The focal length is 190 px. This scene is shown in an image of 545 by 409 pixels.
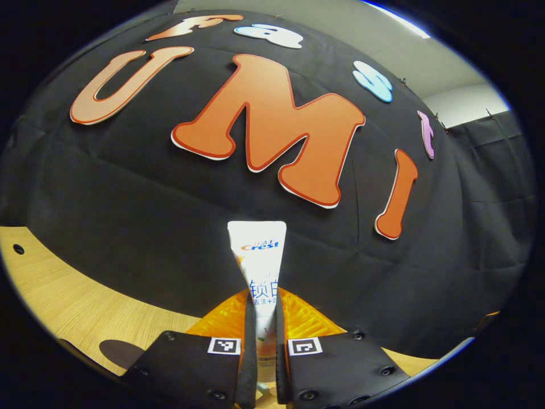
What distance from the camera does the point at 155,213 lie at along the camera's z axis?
0.293 meters

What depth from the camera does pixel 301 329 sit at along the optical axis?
7.9 cm

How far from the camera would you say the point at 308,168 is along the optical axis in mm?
364

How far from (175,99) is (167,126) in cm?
7.5

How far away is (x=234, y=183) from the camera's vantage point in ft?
1.089

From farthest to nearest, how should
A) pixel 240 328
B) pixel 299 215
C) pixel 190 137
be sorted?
pixel 299 215 → pixel 190 137 → pixel 240 328

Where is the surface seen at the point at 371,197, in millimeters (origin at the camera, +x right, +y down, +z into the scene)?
(259, -21, 424)

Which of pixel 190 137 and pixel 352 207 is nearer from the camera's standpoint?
pixel 190 137

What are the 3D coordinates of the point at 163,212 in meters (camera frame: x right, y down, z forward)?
(-0.206, 0.017, 0.298)

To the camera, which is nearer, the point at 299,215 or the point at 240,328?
the point at 240,328

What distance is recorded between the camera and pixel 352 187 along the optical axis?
408 mm

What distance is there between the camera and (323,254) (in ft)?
1.334

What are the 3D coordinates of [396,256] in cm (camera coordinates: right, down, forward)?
(37.5, 17.3, 43.3)

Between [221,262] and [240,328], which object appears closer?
[240,328]

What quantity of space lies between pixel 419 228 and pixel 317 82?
1.934ft

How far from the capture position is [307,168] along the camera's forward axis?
0.364 meters

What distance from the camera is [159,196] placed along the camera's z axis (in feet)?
0.958

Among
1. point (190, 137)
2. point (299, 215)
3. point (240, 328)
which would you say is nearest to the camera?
point (240, 328)

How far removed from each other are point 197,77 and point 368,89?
0.525 metres

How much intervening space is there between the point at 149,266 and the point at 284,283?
306 millimetres

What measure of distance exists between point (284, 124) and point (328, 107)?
0.145 meters

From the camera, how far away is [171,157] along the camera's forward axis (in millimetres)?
287

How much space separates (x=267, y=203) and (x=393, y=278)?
1.556 feet
